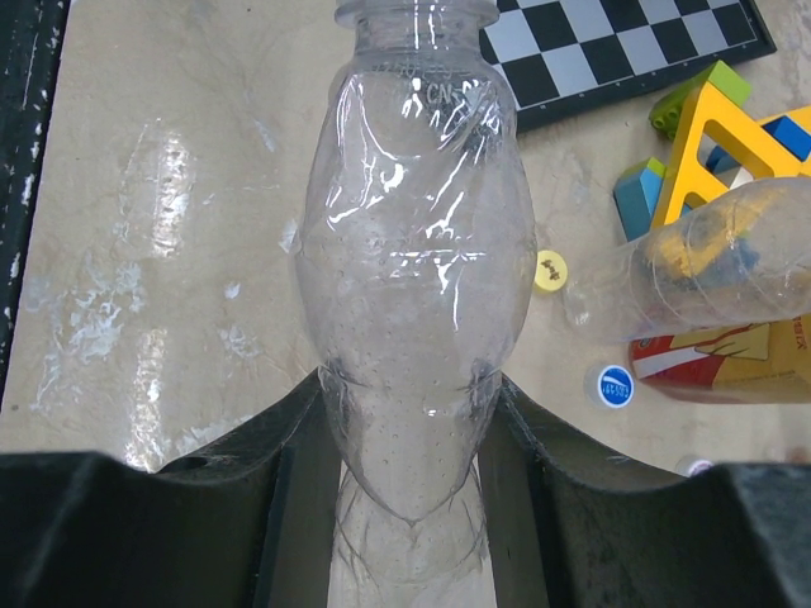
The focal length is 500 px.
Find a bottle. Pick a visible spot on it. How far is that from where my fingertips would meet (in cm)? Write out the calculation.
Where the fingertips would meet: pixel (410, 371), depth ≈ 14.9 cm
Bottle: pixel (730, 265), depth ≈ 21.7 cm
Forward = object depth - fingertip depth = 21.7 - 14.9 = 6.8 cm
Right of the fingertips ≈ 14.0 cm
Down from the fingertips ≈ -3.8 cm
Straight-line distance = √(forward² + right² + down²) = √(6.8² + 14.0² + (-3.8)²) = 16.0 cm
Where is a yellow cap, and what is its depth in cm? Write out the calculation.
Position in the image: (550, 271)
Opposite edges: (551, 251), (551, 291)
Span in the image = 291 - 251 = 40 px
Actual span ≈ 2.8 cm
Distance = focal length · actual span / span in the image = 500 · 2.8 / 40 = 35.0 cm
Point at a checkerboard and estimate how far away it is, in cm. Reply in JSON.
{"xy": [570, 57], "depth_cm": 36.2}
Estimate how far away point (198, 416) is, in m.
0.278
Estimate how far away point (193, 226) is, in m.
0.293
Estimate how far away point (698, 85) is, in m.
0.346
